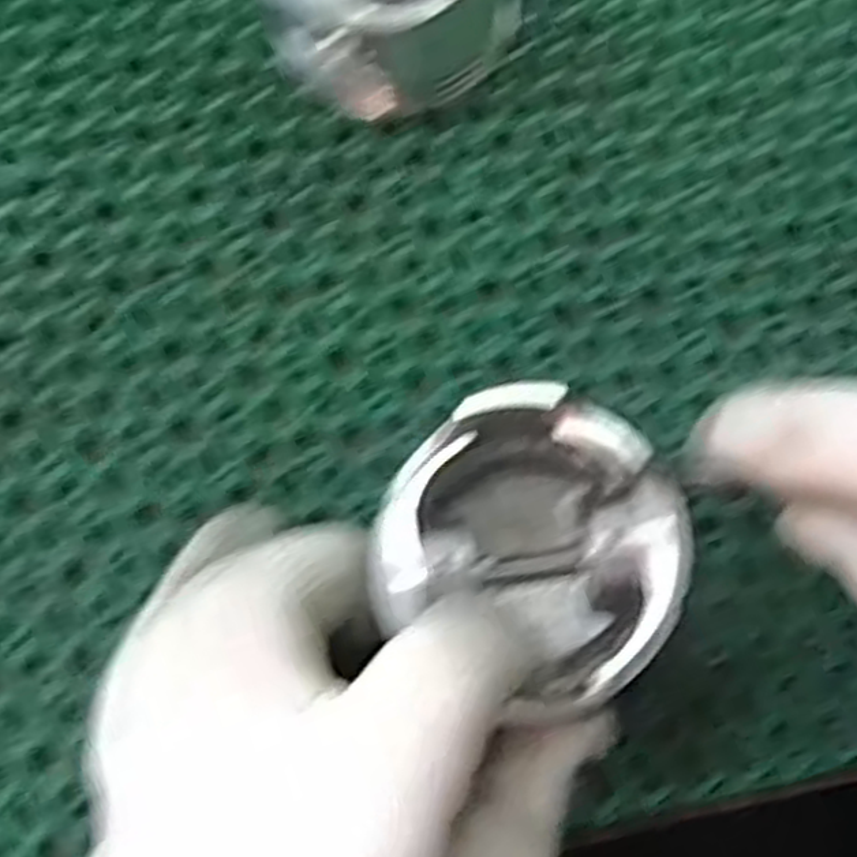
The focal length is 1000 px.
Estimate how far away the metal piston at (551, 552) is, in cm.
21.9
